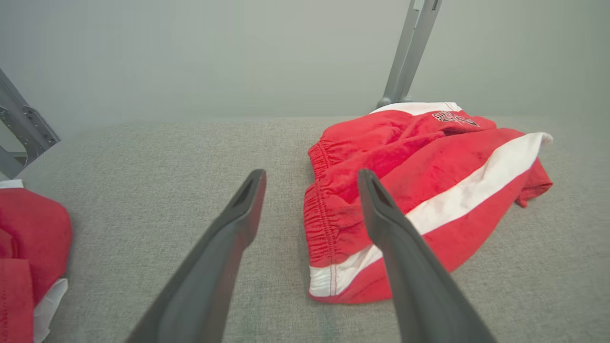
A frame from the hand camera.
| nearer to lens (the garment seen at column 429, row 190 / the spot at column 363, row 279) | the spot at column 363, row 279 |
| the spot at column 479, row 304 observed depth | 17cm |
| z offset the spot at column 443, row 86 from the spot at column 264, row 315 | 51cm |
| sensor-to-spot at column 290, row 97 distance | 65cm |
